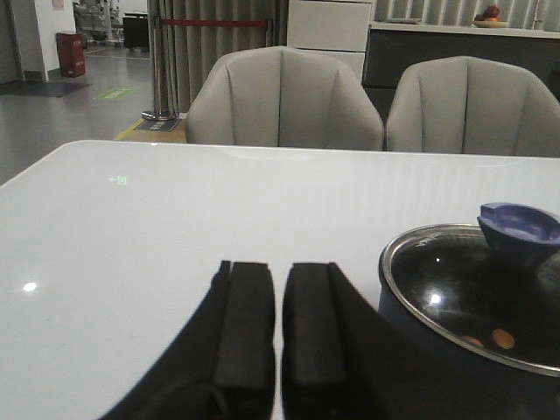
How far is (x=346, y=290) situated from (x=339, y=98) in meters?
1.01

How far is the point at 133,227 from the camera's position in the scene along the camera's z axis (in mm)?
545

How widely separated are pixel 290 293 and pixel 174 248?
425 mm

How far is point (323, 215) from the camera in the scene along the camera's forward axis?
1.978 feet

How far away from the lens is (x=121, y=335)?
367 millimetres

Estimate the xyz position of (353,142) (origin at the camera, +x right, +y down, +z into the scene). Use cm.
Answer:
(17.8, -11.9, 105.5)

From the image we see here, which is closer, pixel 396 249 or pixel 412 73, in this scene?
pixel 396 249

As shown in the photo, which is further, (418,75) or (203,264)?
(418,75)

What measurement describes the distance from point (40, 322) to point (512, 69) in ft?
3.97

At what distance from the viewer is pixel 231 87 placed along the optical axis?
3.462ft

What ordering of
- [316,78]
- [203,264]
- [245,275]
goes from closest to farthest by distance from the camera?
1. [245,275]
2. [203,264]
3. [316,78]

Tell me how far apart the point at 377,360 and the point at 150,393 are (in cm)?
3.6

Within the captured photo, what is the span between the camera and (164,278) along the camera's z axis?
445 millimetres

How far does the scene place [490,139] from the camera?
1.14 metres

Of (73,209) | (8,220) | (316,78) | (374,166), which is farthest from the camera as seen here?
(316,78)

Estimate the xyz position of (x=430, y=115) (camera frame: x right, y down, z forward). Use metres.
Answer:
(0.388, -0.194, 1.121)

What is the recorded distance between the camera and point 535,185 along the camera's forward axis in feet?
2.48

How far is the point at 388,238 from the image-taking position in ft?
1.81

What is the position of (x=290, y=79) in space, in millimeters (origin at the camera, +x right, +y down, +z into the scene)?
(26, -287, 1105)

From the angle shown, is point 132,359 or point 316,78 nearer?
point 132,359

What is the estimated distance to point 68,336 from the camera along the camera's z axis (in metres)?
0.36

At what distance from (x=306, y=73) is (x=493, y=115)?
19.74 inches

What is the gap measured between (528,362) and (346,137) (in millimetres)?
853
